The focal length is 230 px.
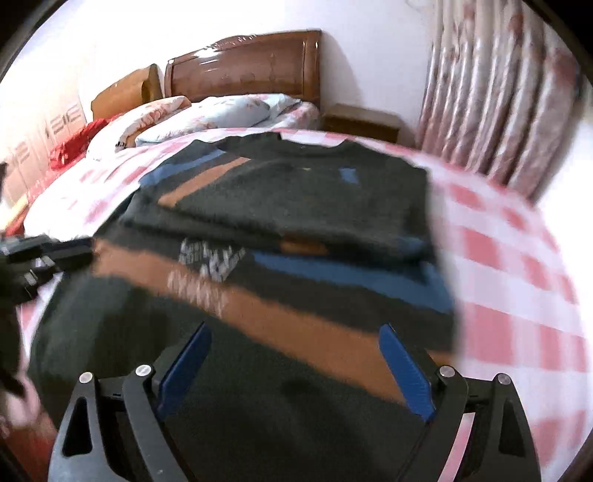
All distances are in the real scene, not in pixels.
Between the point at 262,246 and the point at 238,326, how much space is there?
7.0 cm

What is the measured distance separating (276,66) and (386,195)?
1.61 m

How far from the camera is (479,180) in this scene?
29.0 centimetres

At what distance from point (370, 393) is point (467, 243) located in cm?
19.1

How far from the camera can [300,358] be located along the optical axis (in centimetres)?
13.4

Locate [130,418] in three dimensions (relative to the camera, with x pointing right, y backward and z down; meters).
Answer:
(-0.048, -0.041, 0.046)

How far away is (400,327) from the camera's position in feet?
0.46

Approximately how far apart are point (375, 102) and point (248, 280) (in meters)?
1.64

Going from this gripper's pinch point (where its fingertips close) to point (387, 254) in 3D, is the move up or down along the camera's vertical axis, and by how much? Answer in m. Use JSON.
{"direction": "up", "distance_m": 0.040}

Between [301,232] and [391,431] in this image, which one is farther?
[301,232]

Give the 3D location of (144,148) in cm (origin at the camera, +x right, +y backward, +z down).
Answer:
(-38.1, -43.4, -27.9)

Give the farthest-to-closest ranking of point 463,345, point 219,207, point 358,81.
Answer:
point 358,81
point 219,207
point 463,345

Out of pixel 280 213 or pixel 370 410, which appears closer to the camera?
pixel 370 410

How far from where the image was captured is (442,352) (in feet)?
0.41

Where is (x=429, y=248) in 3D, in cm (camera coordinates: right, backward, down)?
(11.5, -17.2, -0.9)

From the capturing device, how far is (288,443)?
100 mm

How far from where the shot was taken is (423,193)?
234mm

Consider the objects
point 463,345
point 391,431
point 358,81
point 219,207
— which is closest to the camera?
point 391,431

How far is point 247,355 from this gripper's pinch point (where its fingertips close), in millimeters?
42

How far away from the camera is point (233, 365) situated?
13.2cm

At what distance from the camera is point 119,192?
300 millimetres

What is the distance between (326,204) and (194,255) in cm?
12.8

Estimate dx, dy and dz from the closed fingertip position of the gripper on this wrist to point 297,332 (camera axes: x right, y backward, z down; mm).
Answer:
(0, -16, 12)

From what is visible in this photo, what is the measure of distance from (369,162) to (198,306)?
0.894ft

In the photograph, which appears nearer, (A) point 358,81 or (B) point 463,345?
(B) point 463,345

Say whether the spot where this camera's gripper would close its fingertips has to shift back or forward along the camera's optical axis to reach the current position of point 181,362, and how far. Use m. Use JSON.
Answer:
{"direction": "back", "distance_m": 0.054}

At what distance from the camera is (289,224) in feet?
0.59
